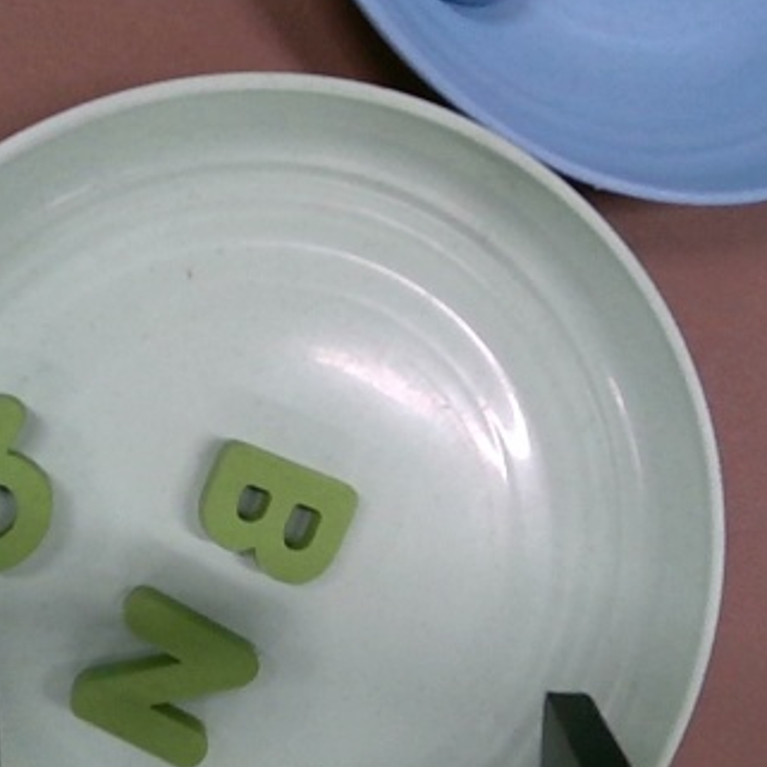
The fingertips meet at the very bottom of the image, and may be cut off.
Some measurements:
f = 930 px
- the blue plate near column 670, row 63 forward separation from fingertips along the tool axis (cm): 6.7
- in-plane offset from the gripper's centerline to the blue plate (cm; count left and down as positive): [-9.1, -13.3]
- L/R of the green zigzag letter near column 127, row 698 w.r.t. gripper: left
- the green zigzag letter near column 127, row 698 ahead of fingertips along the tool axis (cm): 2.6
